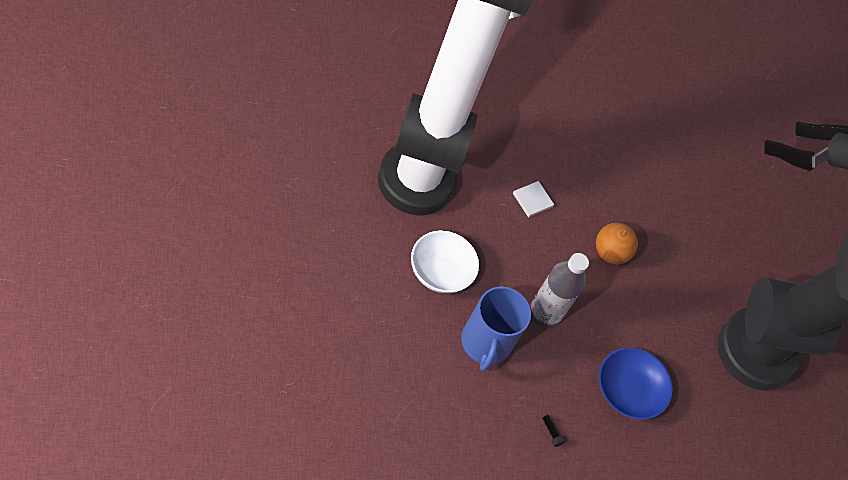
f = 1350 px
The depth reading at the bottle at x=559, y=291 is 214 centimeters.
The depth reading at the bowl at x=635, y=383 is 223 centimeters.
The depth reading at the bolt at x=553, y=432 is 215 centimeters.
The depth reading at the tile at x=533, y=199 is 236 centimeters.
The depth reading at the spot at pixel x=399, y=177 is 228 centimeters.
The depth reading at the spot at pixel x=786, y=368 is 227 centimeters.
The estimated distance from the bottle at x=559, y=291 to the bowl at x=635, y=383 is 22 centimeters.
